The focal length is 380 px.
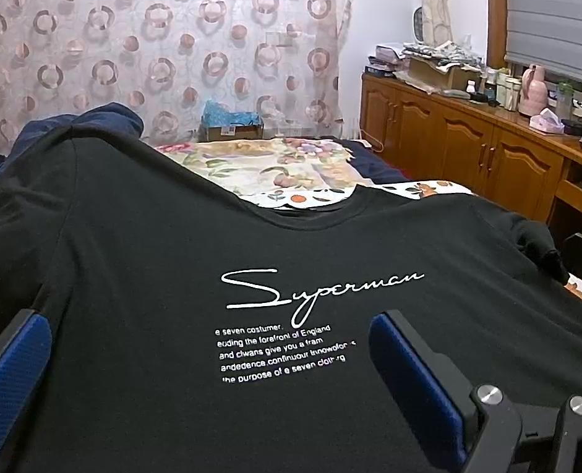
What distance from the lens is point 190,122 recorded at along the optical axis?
82.38 inches

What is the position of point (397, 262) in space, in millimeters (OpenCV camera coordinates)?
(112, 28, 385)

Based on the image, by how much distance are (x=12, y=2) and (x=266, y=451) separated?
232.2cm

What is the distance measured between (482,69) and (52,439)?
7.200ft

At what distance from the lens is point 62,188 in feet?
0.866

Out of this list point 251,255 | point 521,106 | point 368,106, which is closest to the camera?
point 251,255

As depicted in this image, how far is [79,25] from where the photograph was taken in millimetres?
1587

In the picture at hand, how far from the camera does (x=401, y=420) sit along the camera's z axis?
0.230 metres

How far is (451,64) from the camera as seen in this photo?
1642 mm

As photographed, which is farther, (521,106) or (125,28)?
(125,28)

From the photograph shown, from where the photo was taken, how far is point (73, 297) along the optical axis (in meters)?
0.219

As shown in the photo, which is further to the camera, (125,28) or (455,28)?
(455,28)

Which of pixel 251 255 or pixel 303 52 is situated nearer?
pixel 251 255

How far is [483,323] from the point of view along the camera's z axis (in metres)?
0.307

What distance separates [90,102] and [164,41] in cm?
54.7

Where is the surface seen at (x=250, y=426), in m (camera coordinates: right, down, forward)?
(-0.020, 0.120, 0.218)

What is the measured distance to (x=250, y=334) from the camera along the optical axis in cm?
28.4

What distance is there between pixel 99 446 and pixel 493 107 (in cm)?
190.4

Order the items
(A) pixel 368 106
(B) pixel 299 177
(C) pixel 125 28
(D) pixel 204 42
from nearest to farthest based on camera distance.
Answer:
1. (B) pixel 299 177
2. (C) pixel 125 28
3. (D) pixel 204 42
4. (A) pixel 368 106

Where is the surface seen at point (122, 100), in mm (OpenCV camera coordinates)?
(-924, -764, 1884)

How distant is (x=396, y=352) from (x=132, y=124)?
378 millimetres

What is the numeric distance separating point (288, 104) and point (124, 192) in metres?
2.055

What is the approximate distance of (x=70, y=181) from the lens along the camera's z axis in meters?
0.271
